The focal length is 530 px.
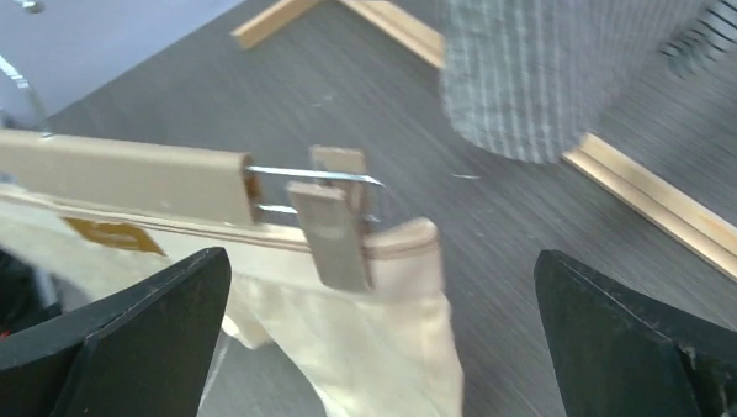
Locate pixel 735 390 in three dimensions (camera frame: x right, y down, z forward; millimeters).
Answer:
(45, 22, 63)

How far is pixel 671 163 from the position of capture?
1.451 ft

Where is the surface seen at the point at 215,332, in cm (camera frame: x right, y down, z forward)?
(-4.0, 3.2, 14.2)

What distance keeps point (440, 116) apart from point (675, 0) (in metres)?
0.325

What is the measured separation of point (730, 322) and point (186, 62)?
0.635 metres

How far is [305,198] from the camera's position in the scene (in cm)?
18.2

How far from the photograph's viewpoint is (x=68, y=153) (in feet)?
0.716

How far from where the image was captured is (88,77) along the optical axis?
0.741 meters

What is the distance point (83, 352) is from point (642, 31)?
8.92 inches

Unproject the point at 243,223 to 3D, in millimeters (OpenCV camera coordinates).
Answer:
(-48, 6, 208)

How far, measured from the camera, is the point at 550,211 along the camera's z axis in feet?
1.465

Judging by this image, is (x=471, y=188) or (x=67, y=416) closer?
(x=67, y=416)

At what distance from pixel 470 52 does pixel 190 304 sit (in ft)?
0.445

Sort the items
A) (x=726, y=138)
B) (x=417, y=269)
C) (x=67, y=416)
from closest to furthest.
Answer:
(x=67, y=416) → (x=417, y=269) → (x=726, y=138)

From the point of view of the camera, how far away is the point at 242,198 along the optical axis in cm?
19.9

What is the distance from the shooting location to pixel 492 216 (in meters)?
0.457

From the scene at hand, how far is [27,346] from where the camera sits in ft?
0.270

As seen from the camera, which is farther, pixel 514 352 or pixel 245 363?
pixel 245 363

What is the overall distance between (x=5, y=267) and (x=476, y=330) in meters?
0.450

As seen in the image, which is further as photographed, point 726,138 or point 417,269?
point 726,138

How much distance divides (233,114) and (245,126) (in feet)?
0.090

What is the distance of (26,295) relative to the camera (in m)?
0.518

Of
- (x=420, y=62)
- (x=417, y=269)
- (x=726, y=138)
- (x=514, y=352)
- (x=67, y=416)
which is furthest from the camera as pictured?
(x=420, y=62)
